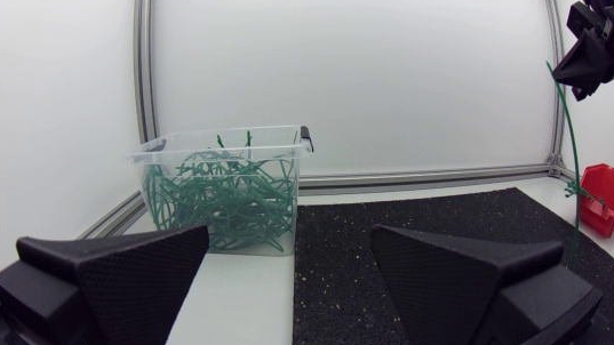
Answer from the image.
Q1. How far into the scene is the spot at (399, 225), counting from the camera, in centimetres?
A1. 43.7 cm

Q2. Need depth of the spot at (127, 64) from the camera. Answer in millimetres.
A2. 467 mm

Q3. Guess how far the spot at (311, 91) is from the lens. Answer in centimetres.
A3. 58.8 cm

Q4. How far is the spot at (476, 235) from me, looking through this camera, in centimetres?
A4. 37.5 cm

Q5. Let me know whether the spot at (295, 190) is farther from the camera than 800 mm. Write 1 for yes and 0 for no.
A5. 0

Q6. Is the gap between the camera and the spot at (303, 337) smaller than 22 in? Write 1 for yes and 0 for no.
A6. 1

